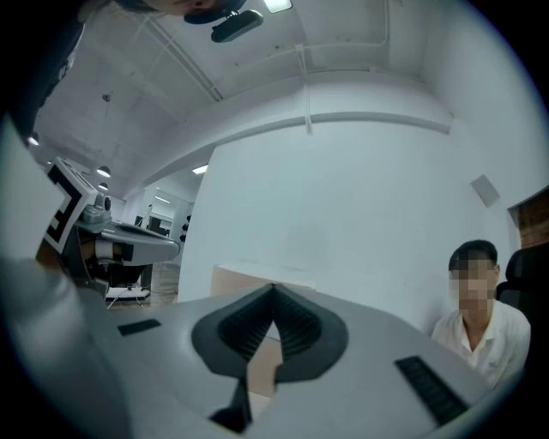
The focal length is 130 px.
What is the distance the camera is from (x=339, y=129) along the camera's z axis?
786 millimetres

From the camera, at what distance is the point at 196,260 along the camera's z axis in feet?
3.007

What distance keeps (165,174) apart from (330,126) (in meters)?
2.819

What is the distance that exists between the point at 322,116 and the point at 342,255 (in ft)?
3.359

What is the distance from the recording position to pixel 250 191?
0.897m

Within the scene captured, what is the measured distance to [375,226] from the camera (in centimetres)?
56.3

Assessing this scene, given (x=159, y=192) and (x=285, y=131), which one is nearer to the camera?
(x=285, y=131)

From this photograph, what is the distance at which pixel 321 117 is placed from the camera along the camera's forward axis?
0.834m

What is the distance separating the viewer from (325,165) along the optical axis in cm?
74.9

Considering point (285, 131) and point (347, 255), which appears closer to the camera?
point (347, 255)

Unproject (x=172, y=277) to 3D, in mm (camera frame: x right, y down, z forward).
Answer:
(-2979, 1655, 2966)

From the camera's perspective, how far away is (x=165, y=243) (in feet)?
0.448

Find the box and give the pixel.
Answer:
[243,279]

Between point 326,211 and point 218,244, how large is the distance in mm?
748

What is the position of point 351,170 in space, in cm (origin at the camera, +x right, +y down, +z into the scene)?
(45.1, -30.0, 68.3)

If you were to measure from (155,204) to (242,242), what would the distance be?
5.192 metres

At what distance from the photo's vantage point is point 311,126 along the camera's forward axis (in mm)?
869

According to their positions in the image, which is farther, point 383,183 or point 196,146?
point 196,146
